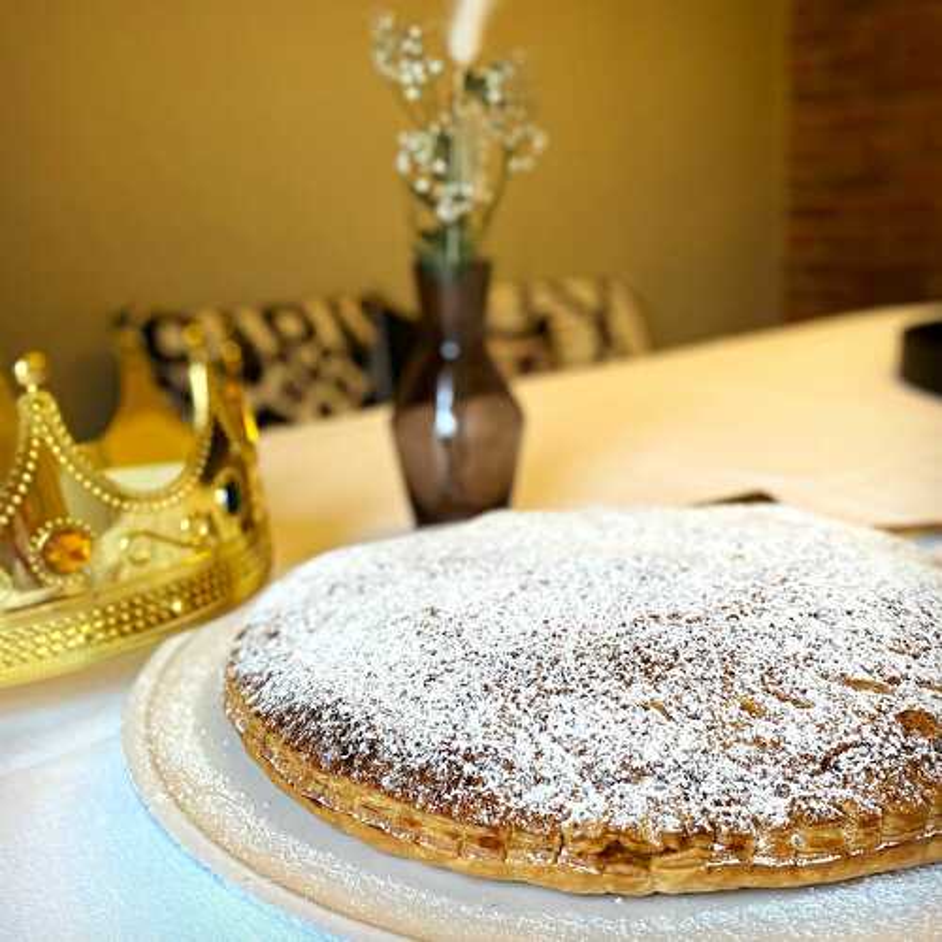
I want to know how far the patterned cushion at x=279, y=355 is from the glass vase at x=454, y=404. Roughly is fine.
42 inches

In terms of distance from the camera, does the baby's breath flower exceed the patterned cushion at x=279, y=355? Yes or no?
No

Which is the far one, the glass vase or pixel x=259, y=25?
Pixel x=259, y=25

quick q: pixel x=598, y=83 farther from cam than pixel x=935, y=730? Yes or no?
Yes

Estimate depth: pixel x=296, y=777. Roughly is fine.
28 inches

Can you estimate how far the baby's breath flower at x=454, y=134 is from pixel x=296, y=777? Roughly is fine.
17 inches

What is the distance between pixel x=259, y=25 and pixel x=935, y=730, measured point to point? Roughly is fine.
67 inches

